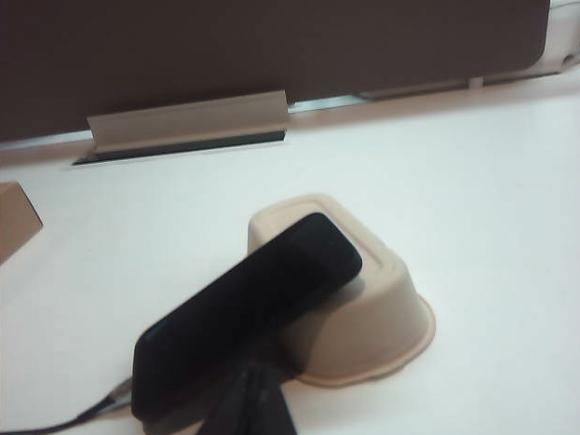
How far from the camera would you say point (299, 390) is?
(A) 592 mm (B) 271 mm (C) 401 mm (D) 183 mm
(B) 271 mm
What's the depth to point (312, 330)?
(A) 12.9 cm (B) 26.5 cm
(B) 26.5 cm
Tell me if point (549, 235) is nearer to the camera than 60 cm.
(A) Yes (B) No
(A) Yes
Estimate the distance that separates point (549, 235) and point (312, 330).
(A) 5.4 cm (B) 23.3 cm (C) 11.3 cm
(B) 23.3 cm
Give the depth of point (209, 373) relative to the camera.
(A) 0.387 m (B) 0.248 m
(B) 0.248 m
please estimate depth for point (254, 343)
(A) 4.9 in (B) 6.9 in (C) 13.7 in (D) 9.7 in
(D) 9.7 in
